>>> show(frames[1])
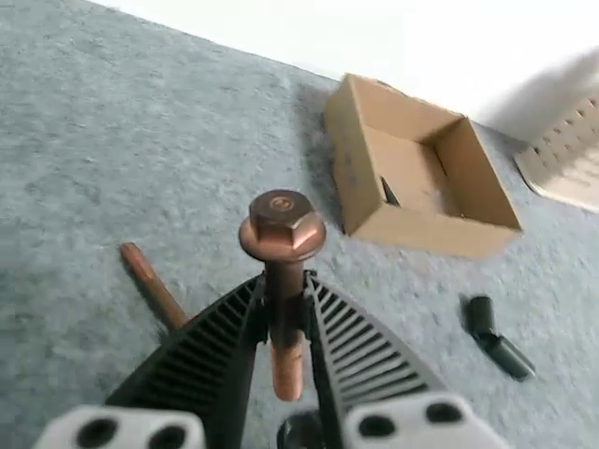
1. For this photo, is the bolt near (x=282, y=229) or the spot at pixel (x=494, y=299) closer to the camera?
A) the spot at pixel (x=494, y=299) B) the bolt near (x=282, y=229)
B)
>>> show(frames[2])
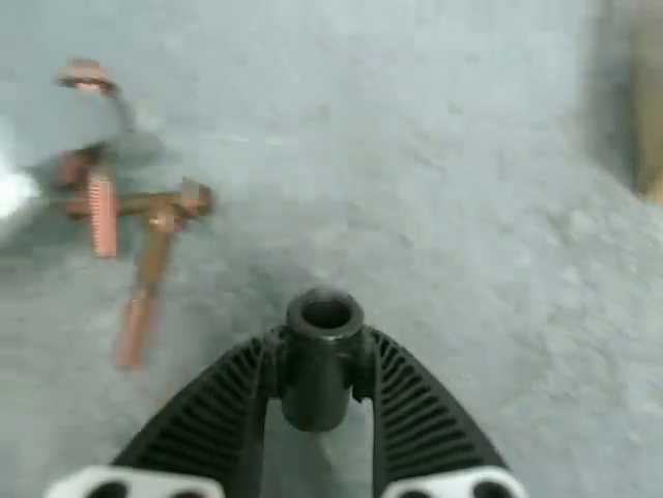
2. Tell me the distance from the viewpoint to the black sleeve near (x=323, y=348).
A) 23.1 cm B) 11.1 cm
B)
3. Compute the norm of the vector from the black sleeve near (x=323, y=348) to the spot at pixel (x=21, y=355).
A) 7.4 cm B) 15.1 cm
B)
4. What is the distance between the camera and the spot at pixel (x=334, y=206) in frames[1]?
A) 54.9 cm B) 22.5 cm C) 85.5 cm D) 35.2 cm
D)
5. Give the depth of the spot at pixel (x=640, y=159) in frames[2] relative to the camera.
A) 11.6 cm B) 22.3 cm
B)
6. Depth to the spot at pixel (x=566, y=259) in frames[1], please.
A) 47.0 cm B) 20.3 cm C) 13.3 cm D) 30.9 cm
A)
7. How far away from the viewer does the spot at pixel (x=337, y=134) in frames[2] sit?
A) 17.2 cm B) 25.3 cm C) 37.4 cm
B)
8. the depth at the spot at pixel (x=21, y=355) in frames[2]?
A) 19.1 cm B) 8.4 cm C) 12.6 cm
A)
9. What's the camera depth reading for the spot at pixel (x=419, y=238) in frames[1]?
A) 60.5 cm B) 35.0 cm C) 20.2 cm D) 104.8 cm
B)
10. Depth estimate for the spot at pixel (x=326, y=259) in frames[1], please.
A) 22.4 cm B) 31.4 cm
B)
